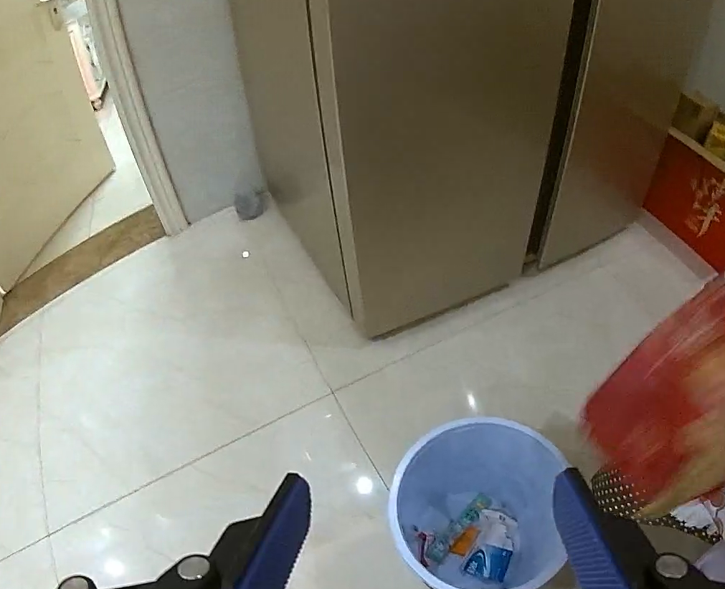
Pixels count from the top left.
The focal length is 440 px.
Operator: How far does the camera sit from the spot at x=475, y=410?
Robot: 83.5 centimetres
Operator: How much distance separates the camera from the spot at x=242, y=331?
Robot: 103.5 centimetres
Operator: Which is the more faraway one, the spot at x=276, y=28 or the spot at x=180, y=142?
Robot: The spot at x=180, y=142
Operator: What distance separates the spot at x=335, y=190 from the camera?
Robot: 71.2 centimetres
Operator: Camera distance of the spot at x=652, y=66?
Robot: 71.2 centimetres
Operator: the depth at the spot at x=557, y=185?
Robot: 86.4 centimetres
